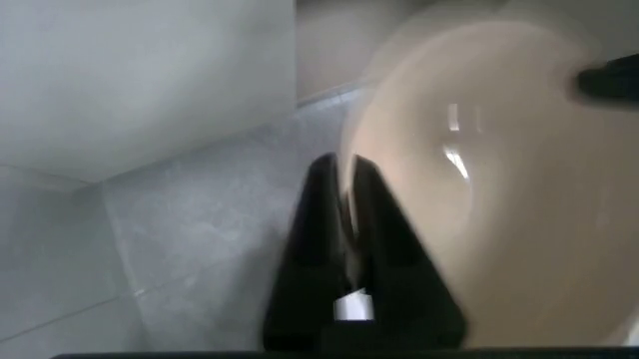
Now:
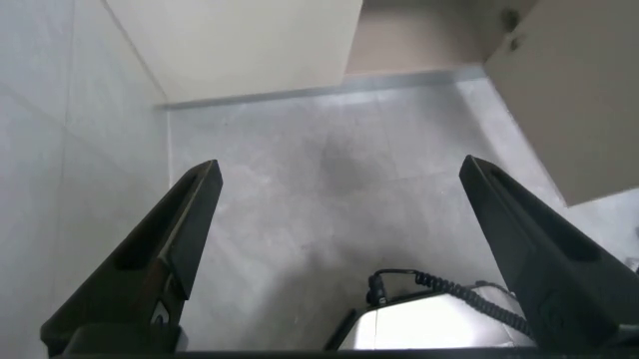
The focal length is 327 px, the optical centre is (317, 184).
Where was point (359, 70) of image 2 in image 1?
[315, 89]
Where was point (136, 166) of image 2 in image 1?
[64, 293]
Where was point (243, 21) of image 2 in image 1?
[134, 104]
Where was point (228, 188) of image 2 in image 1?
[192, 256]
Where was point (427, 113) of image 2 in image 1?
hidden
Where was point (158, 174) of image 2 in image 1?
[103, 270]
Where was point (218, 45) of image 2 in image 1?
[116, 130]
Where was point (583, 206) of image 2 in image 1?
hidden
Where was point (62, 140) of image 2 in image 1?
out of view
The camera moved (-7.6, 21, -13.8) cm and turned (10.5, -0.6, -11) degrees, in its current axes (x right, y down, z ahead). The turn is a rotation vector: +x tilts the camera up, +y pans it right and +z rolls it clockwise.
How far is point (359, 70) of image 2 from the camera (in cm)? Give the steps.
Match in image 1: (315, 89)
Lens distortion: small
Corrected for the turn = (315, 89) rotated by (-10.5, 0.6, 11) degrees = (330, 153)
Disparity in y = 153 - 70 = 83 px
Pixels from centre = 153 - 184 = -31 px
Depth = (focal length * move down - pixels from centre * move ahead) / disparity = (327 * 21 - (-31) * (-13.8)) / 83 = (6867 - 427.8) / 83 = 6439.2 / 83 = 77.6 cm
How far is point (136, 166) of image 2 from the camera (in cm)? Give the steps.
Match in image 1: (64, 293)
Lens distortion: small
Corrected for the turn = (64, 293) rotated by (-10.5, 0.6, 11) degrees = (30, 308)
Disparity in y = 308 - 166 = 142 px
Pixels from centre = 308 - 184 = 124 px
Depth = (focal length * move down - pixels from centre * move ahead) / disparity = (327 * 21 - 124 * (-13.8)) / 142 = (6867 - (-1711.2)) / 142 = 8578.2 / 142 = 60.4 cm
